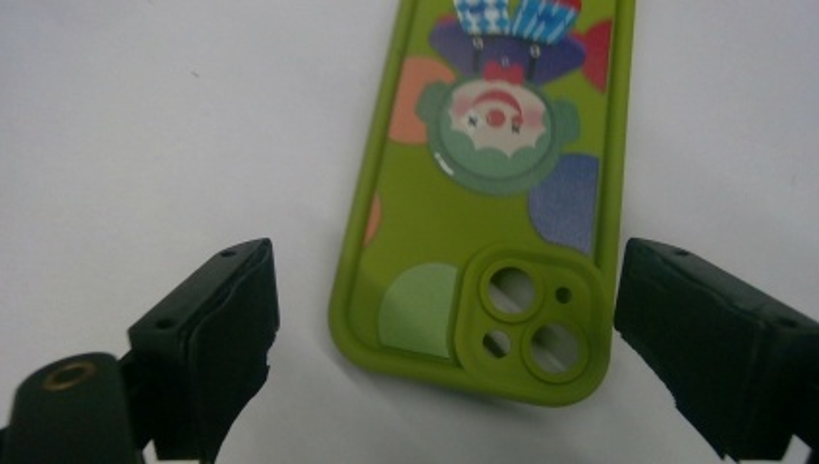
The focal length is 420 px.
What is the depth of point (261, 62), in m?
0.156
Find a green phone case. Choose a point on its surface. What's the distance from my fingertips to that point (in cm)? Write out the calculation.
Where the fingertips would meet: at (441, 256), depth ≈ 11.2 cm
Green phone case: at (487, 205), depth ≈ 12.5 cm
Ahead = object depth − fingertip depth = 12.5 − 11.2 = 1.3 cm
Right of the fingertips ≈ 1.5 cm
Down from the fingertips ≈ -1.4 cm
Total distance = √(ahead² + right² + down²) = √(1.3² + 1.5² + (-1.4)²) = 2.4 cm
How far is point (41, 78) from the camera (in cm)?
15.9
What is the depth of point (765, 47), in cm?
14.9
